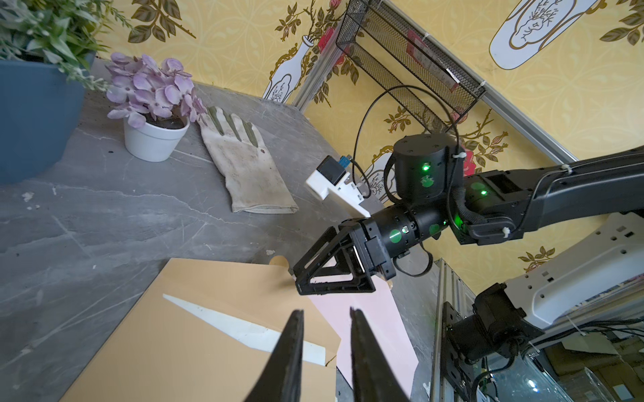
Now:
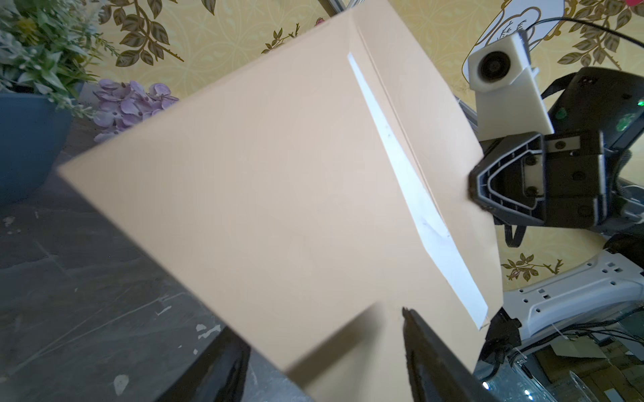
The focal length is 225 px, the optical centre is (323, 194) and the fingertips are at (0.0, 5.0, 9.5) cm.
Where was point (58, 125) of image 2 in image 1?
[71, 98]
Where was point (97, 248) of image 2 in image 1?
[113, 227]
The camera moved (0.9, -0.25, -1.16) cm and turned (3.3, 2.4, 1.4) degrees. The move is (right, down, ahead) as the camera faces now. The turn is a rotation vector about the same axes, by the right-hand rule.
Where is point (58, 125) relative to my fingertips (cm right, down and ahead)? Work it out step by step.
In image 1: (71, 98)
Lens distortion: small, but non-square pixels can throw off triangulation
Estimated depth ≈ 18.8 cm
Right of the camera ≈ -22.3 cm
Down from the camera ≈ -5.5 cm
From the fingertips = (right, down, depth) − fingertips = (-22.3, -5.5, 18.8) − (0.0, 5.0, 9.5) = (-22.3, -10.5, 9.3) cm
Would closing now pinch that exact spot? no
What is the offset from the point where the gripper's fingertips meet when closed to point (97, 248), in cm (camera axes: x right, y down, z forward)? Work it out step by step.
In image 1: (113, 227)
Lens distortion: small
Without the rotation = (113, 227) rotated by (-3.3, -2.4, -1.4) degrees = (93, 248)
Parallax in x = 93 − 97 = -4 px, too small to triangulate
Estimated depth ≈ 22.2 cm
Right of the camera ≈ -22.5 cm
Down from the camera ≈ 5.0 cm
From the fingertips = (right, down, depth) − fingertips = (-22.5, 5.0, 22.2) − (0.0, 5.0, 9.5) = (-22.5, 0.0, 12.7) cm
Would closing now pinch that exact spot? no
